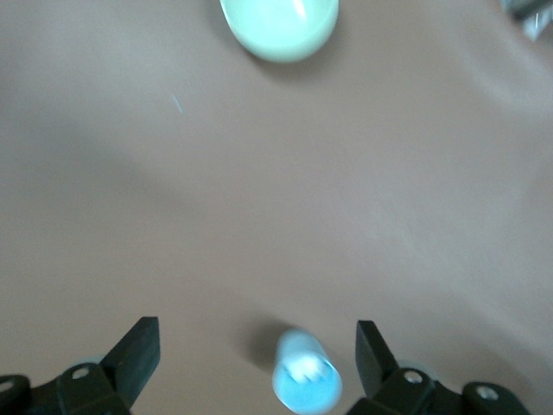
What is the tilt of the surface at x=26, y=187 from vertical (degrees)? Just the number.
90

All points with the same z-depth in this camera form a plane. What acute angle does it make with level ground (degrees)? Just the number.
7

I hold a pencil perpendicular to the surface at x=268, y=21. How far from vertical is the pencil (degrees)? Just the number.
6

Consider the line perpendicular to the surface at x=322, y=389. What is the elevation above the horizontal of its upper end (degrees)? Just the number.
51

